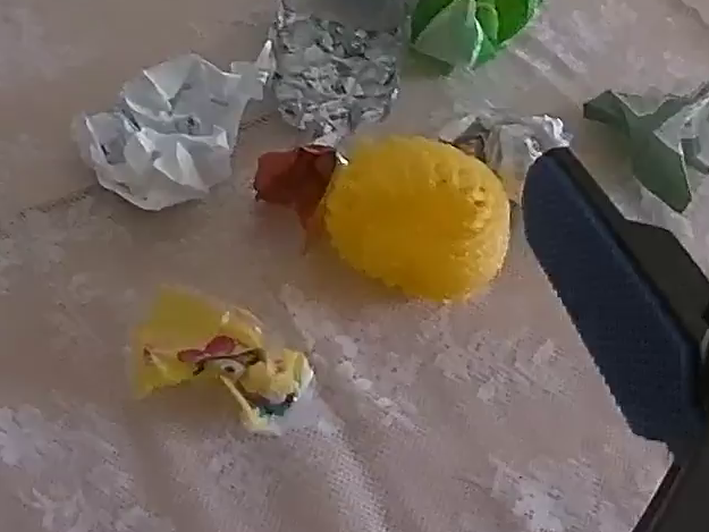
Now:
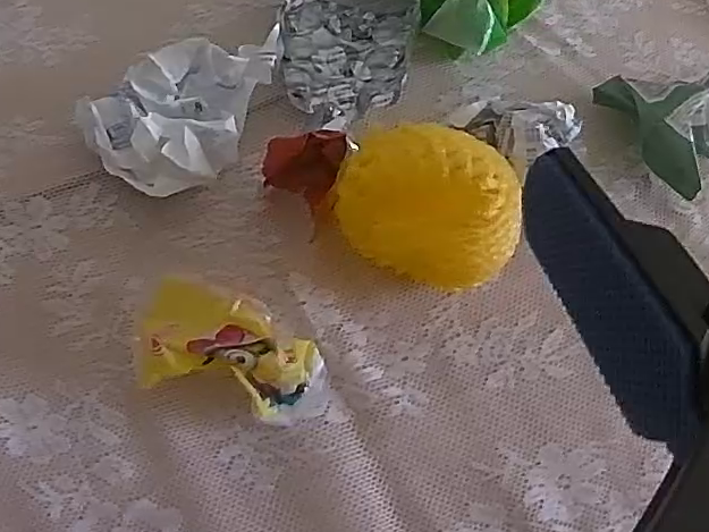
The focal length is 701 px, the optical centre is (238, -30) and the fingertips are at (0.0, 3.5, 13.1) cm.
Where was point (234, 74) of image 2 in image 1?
[227, 90]
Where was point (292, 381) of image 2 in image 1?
[281, 391]
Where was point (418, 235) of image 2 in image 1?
[407, 247]
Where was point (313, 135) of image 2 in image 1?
[304, 150]
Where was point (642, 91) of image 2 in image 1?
[633, 105]
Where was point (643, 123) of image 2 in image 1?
[633, 136]
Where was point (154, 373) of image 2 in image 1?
[147, 383]
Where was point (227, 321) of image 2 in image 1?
[218, 331]
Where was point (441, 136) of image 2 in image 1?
[430, 150]
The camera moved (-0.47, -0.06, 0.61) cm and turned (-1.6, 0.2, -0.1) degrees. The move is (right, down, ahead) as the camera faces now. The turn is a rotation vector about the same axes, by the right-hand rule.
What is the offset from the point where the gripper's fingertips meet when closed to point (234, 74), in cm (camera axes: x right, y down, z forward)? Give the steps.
In image 1: (227, 90)
Lens distortion: small
Without the rotation = (227, 90) rotated by (1.6, -0.2, 0.1) degrees = (224, 70)
Disparity in x = 224 − 234 = -10 px
Pixels from centre = 224 − 238 = -14 px
Depth = (focal length × move right − pixels from centre × move ahead) ÷ disparity = (701 × (-0.47) − (-14) × 0.61) ÷ (-10) = (-329.47 − (-8.54)) ÷ (-10) = -320.93 ÷ (-10) = 32.1 cm
Right of the camera = (x − centre x) × depth ÷ focal length = (234 − 238) × 32.1 ÷ 701 = -0.2 cm
Down from the camera = (y − centre y) × depth ÷ focal length = (74 − (-30)) × 32.1 ÷ 701 = 4.8 cm
From the fingertips = (right, down, depth) − fingertips = (-0.2, 4.8, 32.1) − (0.0, 3.5, 13.1) = (-0.2, 1.3, 19.0) cm
Would the fingertips close on that exact spot? no
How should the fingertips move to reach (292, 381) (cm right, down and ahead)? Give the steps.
In image 1: (281, 391)
Lens distortion: too large to triangulate
Depth by eye ≈ 22.5 cm
Right of the camera ≈ 2.0 cm
Down from the camera ≈ 15.1 cm
From the fingertips = (right, down, depth) − fingertips = (2.0, 15.1, 22.5) − (0.0, 3.5, 13.1) = (2.0, 11.6, 9.4) cm
Would the fingertips close on that exact spot? no
